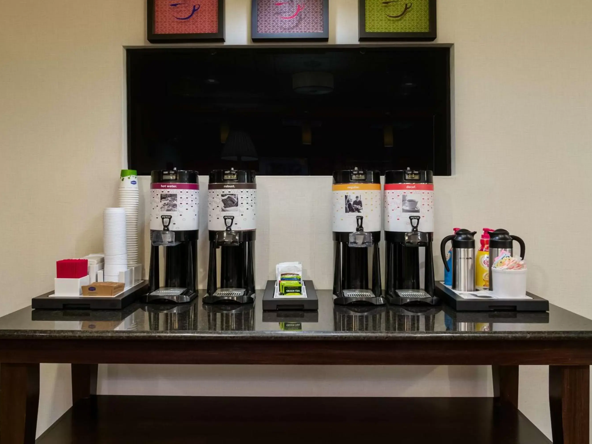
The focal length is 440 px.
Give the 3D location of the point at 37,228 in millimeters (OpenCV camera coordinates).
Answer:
(-1099, 29, 1868)

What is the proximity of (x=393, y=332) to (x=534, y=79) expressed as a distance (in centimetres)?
131

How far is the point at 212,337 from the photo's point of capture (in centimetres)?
122

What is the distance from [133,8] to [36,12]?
41 cm

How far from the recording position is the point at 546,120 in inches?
71.7

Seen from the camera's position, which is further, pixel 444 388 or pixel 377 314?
pixel 444 388

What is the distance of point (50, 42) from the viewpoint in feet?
6.11

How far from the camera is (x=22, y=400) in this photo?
1265mm

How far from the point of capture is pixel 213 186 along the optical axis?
1.60 m

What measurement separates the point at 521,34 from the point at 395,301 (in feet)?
4.13

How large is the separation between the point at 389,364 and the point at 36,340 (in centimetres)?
102

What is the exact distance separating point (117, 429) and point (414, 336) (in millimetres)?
1091

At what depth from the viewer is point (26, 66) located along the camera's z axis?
186 centimetres

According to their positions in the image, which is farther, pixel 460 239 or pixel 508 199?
pixel 508 199

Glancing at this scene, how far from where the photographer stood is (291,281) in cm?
152

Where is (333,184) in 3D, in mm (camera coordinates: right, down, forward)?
(141, -141, 1632)

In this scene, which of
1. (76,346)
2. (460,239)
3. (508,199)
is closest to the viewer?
(76,346)

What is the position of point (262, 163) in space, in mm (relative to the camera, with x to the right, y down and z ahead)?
(-142, -251, 1873)

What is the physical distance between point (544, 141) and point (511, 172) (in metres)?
0.19

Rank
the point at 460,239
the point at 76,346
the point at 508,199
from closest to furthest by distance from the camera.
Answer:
the point at 76,346
the point at 460,239
the point at 508,199

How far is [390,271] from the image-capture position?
1609mm

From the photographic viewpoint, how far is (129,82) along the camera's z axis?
6.24 ft
